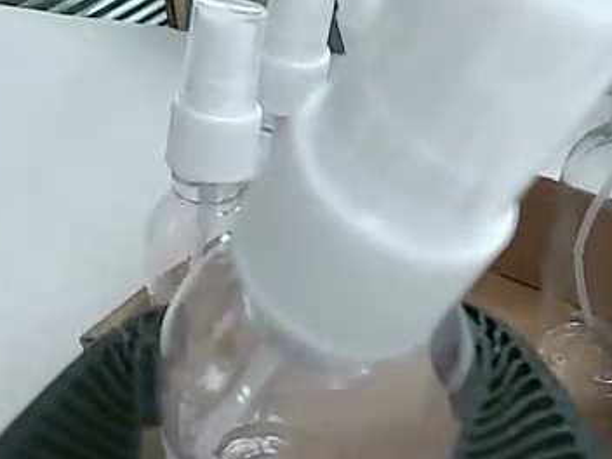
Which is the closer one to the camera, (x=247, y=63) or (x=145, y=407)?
(x=145, y=407)

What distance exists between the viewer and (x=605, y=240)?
0.754ft

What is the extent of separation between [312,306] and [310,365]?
0.037ft

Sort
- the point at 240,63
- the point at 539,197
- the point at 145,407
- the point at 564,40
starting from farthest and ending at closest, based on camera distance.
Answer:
the point at 539,197 > the point at 240,63 > the point at 145,407 > the point at 564,40

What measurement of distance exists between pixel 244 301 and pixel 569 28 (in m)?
0.05

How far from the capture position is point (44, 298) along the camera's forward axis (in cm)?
33.2

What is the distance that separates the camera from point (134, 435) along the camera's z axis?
9.9cm

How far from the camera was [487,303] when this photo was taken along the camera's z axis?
1.033 ft

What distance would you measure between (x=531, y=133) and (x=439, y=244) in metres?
0.02

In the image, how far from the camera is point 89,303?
32.8cm

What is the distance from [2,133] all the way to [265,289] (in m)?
0.39

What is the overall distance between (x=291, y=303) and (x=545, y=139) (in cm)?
3.6

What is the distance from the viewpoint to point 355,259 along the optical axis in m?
0.09

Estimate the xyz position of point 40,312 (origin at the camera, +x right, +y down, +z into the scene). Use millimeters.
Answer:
(-108, 34, 325)

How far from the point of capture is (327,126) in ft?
0.29

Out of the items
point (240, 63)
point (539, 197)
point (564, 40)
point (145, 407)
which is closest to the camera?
point (564, 40)

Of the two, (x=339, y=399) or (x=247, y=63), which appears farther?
(x=247, y=63)

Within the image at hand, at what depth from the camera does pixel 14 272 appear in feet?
1.13

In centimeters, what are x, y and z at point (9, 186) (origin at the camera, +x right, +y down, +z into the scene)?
(-15.0, -2.2, 40.0)

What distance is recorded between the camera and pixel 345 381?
106mm

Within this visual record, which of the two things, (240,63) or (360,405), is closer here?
(360,405)

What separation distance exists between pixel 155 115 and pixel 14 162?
0.08 m

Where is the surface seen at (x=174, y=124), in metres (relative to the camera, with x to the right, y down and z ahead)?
(-0.032, -0.025, 0.188)
